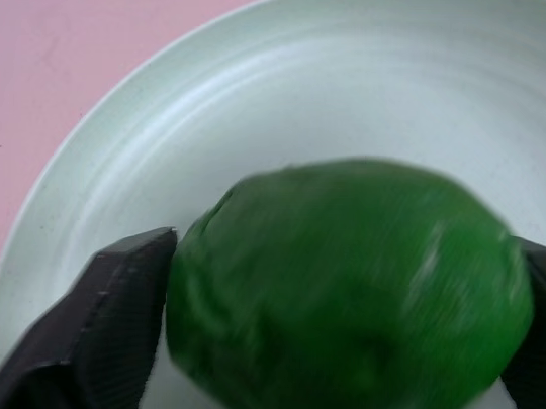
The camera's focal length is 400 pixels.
### Checking: how far is pixel [319, 280] from my camera right now, in millimeters? Just the number.
62

### Now determine: pixel [307, 276] or pixel [248, 40], which is farther from the camera?
pixel [248, 40]

### Is pixel [100, 134] or is pixel [323, 285] the farther one from the camera?
pixel [100, 134]

### Under 30 mm from the camera, pixel [204, 305]?
no

### Does pixel [176, 348] sit beyond the 100 mm mark from the camera?
no

